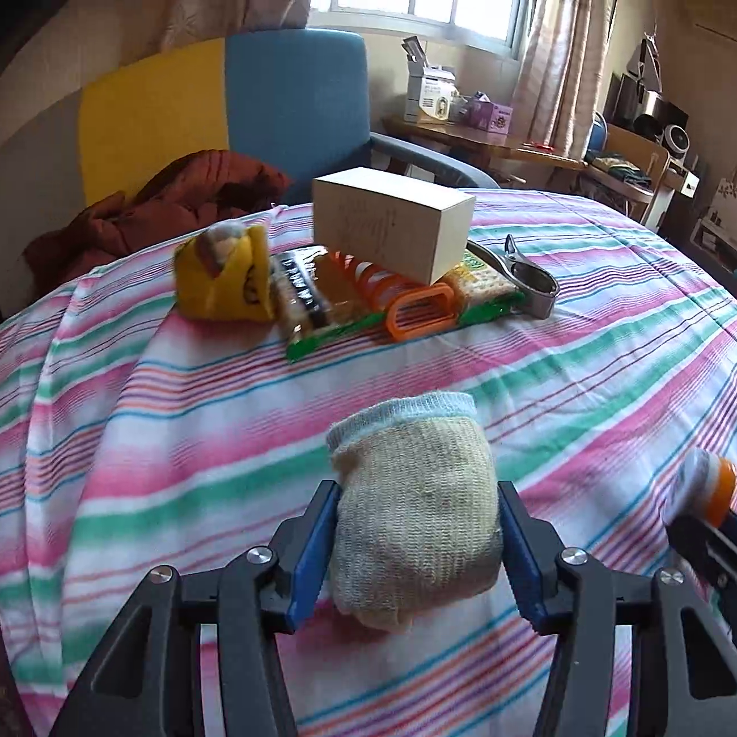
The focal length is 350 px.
How far should the jaws open to grab the rolled cream sock at (412, 453)?
A) 180 mm
B) 94 mm
C) 26 mm
D) 49 mm
Answer: D)
How far away does the brown garment at (157, 198) sit from the point where this was shot?
A) 354 mm
B) 194 mm
Answer: A)
Please report the distance between the lens and the white carton at (392, 227).
A) 1377 mm
B) 184 mm
C) 705 mm
D) 361 mm
Answer: B)
What depth would a depth sensor at the camera report for the rolled cream sock at (412, 453)?
A) 244 mm
B) 106 mm
C) 70 mm
D) 161 mm
Answer: B)
Need the farther of the metal clamp at (528, 278) and the yellow sock roll at (225, 272) from the camera.
A) the yellow sock roll
B) the metal clamp
Answer: B)
